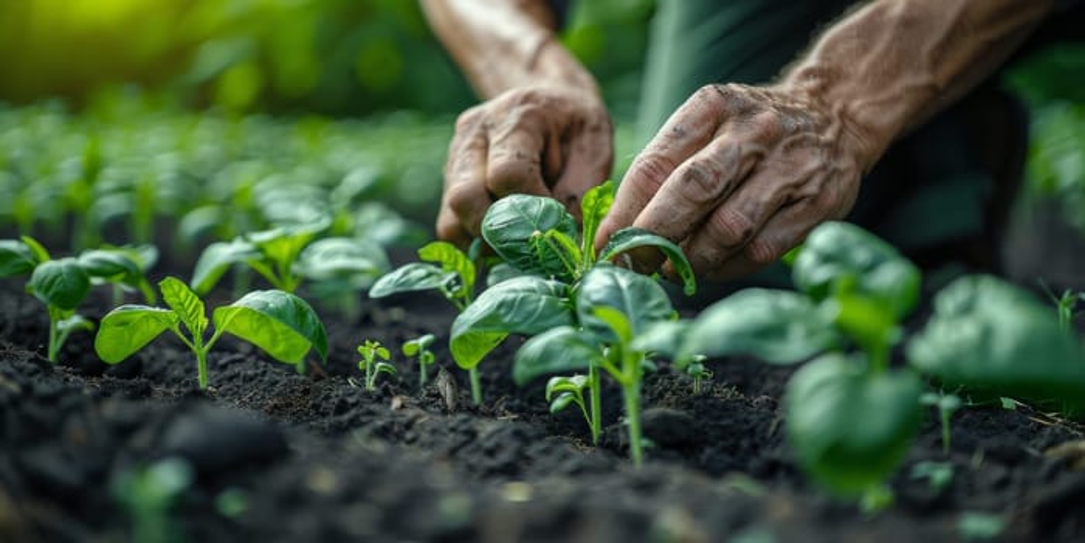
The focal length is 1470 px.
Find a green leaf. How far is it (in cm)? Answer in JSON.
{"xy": [760, 328], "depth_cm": 42.7}
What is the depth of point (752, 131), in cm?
59.4
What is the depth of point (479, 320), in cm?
50.0
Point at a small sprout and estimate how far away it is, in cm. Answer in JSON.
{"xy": [234, 318], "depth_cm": 56.8}
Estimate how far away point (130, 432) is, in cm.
45.9
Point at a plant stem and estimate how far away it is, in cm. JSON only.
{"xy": [594, 401], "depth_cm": 55.4}
